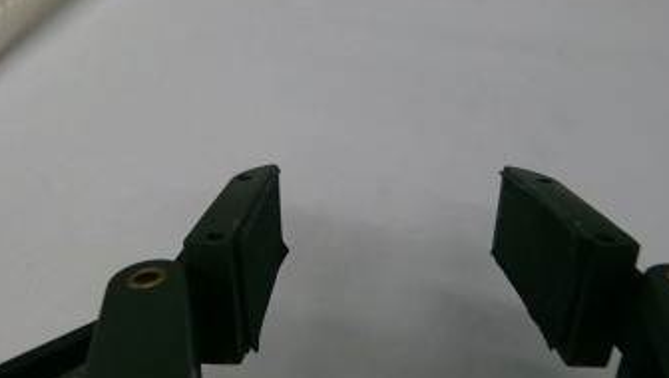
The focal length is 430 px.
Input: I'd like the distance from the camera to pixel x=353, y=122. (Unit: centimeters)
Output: ~16.1 cm
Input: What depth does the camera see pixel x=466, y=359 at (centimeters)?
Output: ~10.9 cm
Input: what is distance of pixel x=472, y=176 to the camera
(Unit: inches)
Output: ~5.6 in
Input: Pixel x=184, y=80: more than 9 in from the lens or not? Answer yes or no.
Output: No
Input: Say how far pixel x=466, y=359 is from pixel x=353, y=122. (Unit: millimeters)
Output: ~90 mm
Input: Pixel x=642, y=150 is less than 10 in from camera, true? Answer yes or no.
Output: Yes
